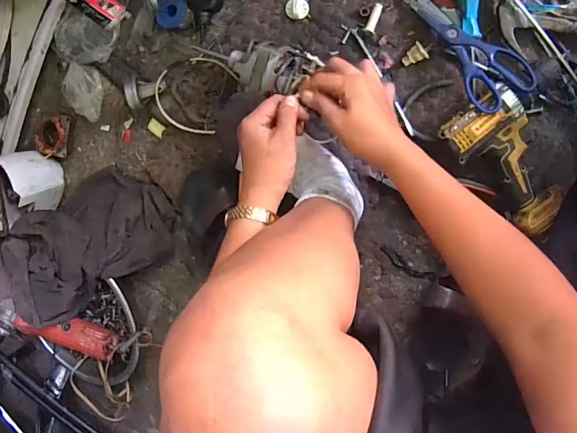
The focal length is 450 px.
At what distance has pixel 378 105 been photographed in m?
0.43

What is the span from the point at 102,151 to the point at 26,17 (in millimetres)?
281

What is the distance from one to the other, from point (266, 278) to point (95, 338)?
1.880 ft

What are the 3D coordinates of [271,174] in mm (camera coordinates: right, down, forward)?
(-17, -42, 448)

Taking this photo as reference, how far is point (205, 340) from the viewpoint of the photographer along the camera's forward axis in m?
0.21

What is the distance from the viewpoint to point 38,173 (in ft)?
2.27

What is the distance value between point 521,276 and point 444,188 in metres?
0.11

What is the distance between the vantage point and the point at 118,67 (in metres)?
0.67

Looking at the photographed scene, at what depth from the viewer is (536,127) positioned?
21.61 inches

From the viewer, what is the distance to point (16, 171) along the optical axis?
651 millimetres

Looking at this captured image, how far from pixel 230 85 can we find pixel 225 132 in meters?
0.10

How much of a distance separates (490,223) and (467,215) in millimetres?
22

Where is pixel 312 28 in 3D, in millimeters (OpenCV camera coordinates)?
(32, -262, 585)

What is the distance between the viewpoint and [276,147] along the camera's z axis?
0.44 m

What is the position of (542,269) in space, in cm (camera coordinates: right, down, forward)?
(19.8, 3.9, 30.7)

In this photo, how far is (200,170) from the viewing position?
0.66m

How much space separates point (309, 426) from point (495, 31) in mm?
543

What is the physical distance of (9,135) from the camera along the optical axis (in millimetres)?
698
